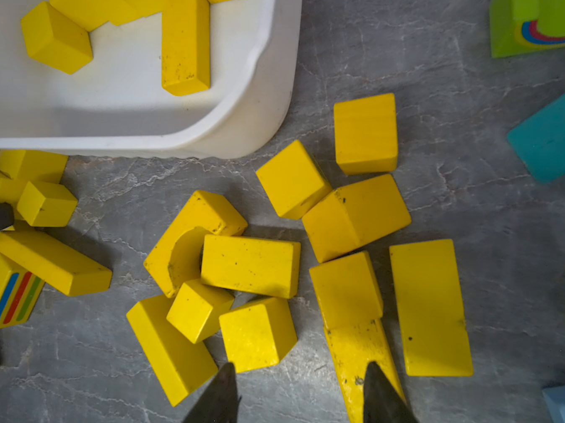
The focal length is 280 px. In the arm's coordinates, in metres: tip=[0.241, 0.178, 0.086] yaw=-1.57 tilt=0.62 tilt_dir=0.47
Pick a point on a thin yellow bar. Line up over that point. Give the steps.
Thin yellow bar: at (350, 349)
Where the gripper would land: (332, 331)
Error right in the picture ≈ 0.009 m
Error up in the picture ≈ -0.008 m
Picture right, in the arm's axes = (cos(yaw), sin(yaw)) = (cos(-1.57), sin(-1.57)) = (0.001, -1.000)
Picture up, in the arm's axes = (-sin(yaw), cos(yaw)) = (1.000, 0.001)
Move = error right · picture right + error up · picture up = 0.009 · (0.001, -1.000) + (-0.008) · (1.000, 0.001) = (-0.008, -0.009) m
New position = tip + move = (0.241, 0.178) + (-0.008, -0.009) = (0.233, 0.169) m
Distance to move = √((-0.008)² + (-0.009)²) = 0.012 m
Lined up to begin with (within 0.02 m)? 0.012 < 0.02, so yes
